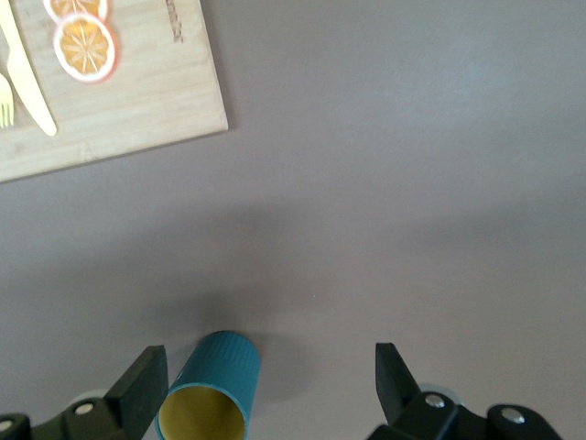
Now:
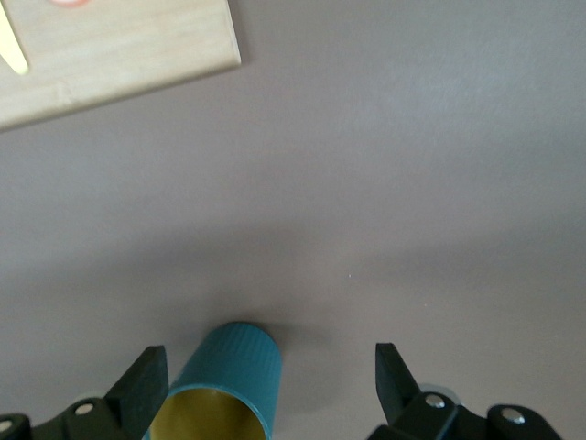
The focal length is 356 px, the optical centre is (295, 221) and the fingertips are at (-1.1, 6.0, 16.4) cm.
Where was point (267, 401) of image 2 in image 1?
[247, 394]
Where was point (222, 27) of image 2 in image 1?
[214, 104]
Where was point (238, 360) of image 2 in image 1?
[225, 363]
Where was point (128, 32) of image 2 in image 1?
[138, 105]
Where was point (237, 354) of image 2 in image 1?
[224, 358]
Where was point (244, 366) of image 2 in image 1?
[229, 368]
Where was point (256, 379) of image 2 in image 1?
[238, 377]
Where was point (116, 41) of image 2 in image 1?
[128, 112]
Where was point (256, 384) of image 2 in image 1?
[238, 381]
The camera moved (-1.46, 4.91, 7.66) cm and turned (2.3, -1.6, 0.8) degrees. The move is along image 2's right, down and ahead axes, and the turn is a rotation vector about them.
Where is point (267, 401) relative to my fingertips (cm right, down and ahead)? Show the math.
Same point in image 1: (247, 394)
Lens distortion: small, but there's too little parallax to triangulate reliably
Depth: about 24.2 cm
Right of the camera = (x - centre x) * depth / focal length = (267 - 295) * 24.2 / 356 = -1.9 cm
Down from the camera = (y - centre y) * depth / focal length = (401 - 221) * 24.2 / 356 = 12.2 cm
Offset = (right, down, depth) - fingertips = (-1.9, 12.2, 24.2) - (-1.1, 6.0, 16.4) = (-0.8, 6.2, 7.8) cm
Would closing now pinch that exact spot? no
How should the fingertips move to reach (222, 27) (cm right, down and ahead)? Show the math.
Same point in image 1: (214, 104)
Lens distortion: small
Without the rotation = (214, 104) rotated by (-2.3, 1.6, -0.8) degrees = (224, 121)
Disparity in y = 121 - 27 = 94 px
Pixels from centre = 121 - 221 = -100 px
Depth = (focal length * move down - pixels from centre * move ahead) / disparity = (356 * 4.91 - (-100) * 7.66) / 94 = (1747.96 - (-766)) / 94 = 2513.96 / 94 = 26.7 cm
Right of the camera = (x - centre x) * depth / focal length = (222 - 295) * 26.7 / 356 = -5.5 cm
Down from the camera = (y - centre y) * depth / focal length = (27 - 221) * 26.7 / 356 = -14.6 cm
Offset = (right, down, depth) - fingertips = (-5.5, -14.6, 26.7) - (-1.1, 6.0, 16.4) = (-4.4, -20.6, 10.3) cm
Would closing now pinch that exact spot? no
